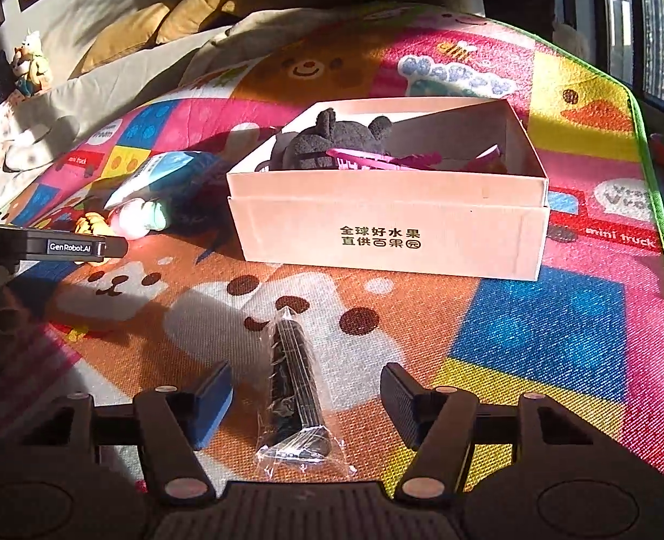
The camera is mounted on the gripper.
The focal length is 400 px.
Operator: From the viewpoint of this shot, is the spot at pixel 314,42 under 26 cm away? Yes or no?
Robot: no
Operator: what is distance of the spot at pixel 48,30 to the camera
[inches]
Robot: Close to 49.8 in.
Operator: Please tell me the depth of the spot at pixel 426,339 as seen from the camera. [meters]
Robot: 0.202 m or so.
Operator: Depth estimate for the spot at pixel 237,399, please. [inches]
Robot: Roughly 7.3 in.
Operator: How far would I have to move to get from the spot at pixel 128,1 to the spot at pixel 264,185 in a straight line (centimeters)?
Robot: Somewhere around 159.5 cm.
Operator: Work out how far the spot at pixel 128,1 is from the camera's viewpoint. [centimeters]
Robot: Its depth is about 119.7 cm.
